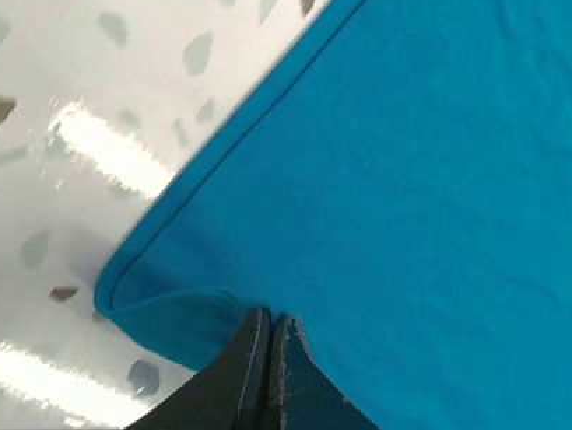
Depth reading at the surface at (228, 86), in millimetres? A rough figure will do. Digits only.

212

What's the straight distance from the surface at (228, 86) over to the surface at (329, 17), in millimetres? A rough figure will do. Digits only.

56

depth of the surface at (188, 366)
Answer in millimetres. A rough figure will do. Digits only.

216

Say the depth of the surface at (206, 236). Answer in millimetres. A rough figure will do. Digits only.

214

